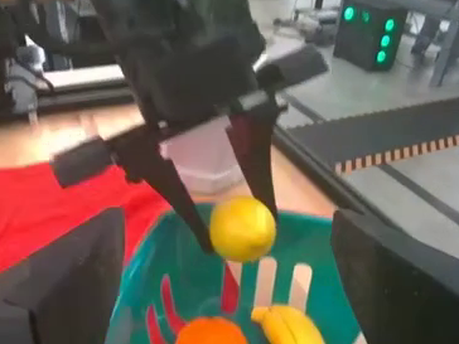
[INFO] the banana near column 289, row 328 L/R of the gripper: right
[INFO] TCP approach offset of the banana near column 289, row 328: 13.5 centimeters
[INFO] Up/down (gripper camera) from the gripper axis to the banana near column 289, row 328: down
